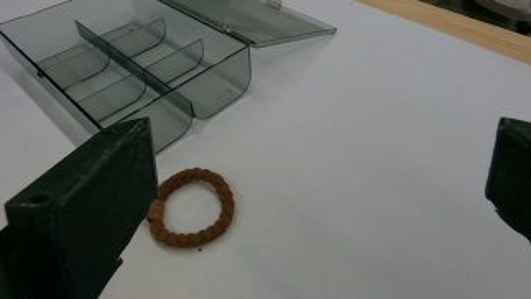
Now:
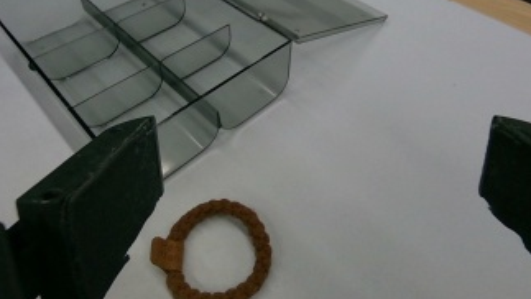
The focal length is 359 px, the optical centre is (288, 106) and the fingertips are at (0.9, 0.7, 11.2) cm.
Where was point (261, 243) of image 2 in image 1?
[226, 197]
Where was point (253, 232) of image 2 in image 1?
[220, 189]
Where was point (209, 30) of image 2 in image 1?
[185, 44]
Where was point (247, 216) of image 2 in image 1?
[214, 178]
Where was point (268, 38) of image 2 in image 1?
[232, 46]
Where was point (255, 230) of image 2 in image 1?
[221, 188]
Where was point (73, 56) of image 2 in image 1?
[71, 73]
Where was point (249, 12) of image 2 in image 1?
[215, 26]
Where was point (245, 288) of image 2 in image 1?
[213, 228]
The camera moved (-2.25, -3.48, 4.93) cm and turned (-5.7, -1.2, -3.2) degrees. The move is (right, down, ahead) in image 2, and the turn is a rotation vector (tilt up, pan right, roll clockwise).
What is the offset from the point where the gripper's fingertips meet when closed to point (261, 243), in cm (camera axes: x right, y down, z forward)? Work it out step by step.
Match in image 1: (226, 197)
Lens distortion: small
Corrected for the turn = (226, 197) rotated by (5.7, 1.2, 3.2) degrees = (231, 156)
Disparity in y = 156 - 243 = -87 px
Pixels from centre = 156 - 106 = 50 px
Depth = (focal length * move down - pixels from centre * move ahead) / disparity = (359 * (-3.48) - 50 * 4.93) / (-87) = (-1249.32 - 246.5) / (-87) = -1495.82 / (-87) = 17.2 cm
Right of the camera = (x - centre x) * depth / focal length = (261 - 288) * 17.2 / 359 = -1.3 cm
Down from the camera = (y - centre y) * depth / focal length = (243 - 106) * 17.2 / 359 = 6.6 cm
Offset = (right, down, depth) - fingertips = (-1.3, 6.6, 17.2) - (0.9, 0.7, 11.2) = (-2.2, 5.9, 6.0) cm
Between the fingers? no
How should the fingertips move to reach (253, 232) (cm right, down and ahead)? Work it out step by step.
Match in image 1: (220, 189)
Lens distortion: small
Corrected for the turn = (220, 189) rotated by (5.7, 1.2, 3.2) degrees = (225, 148)
Disparity in y = 148 - 232 = -84 px
Pixels from centre = 148 - 106 = 42 px
Depth = (focal length * move down - pixels from centre * move ahead) / disparity = (359 * (-3.48) - 42 * 4.93) / (-84) = (-1249.32 - 207.06) / (-84) = -1456.38 / (-84) = 17.3 cm
Right of the camera = (x - centre x) * depth / focal length = (253 - 288) * 17.3 / 359 = -1.7 cm
Down from the camera = (y - centre y) * depth / focal length = (232 - 106) * 17.3 / 359 = 6.1 cm
Offset = (right, down, depth) - fingertips = (-1.7, 6.1, 17.3) - (0.9, 0.7, 11.2) = (-2.6, 5.4, 6.1) cm
Between the fingers? no
